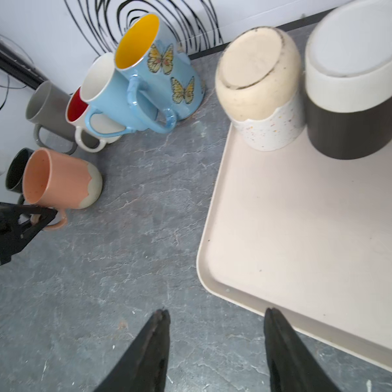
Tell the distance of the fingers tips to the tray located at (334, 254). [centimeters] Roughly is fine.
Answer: From the end effector fingertips to the tray located at (334, 254) it is 16 cm.
